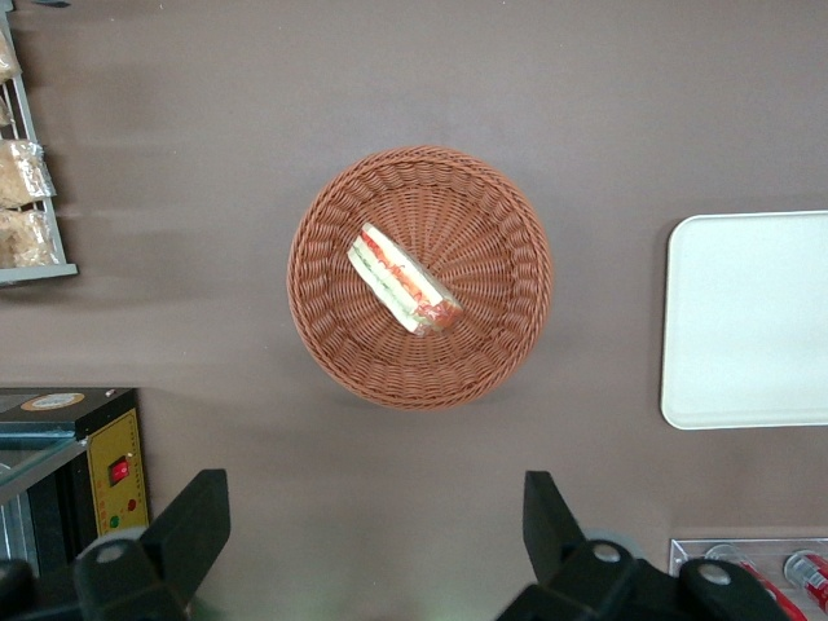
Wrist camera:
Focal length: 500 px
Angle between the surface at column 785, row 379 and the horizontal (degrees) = 1°
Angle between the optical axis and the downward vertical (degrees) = 9°
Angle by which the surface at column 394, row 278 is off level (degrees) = 42°
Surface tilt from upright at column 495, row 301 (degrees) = 83°
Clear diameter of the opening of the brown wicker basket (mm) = 274mm
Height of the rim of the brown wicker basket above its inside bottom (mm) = 44mm
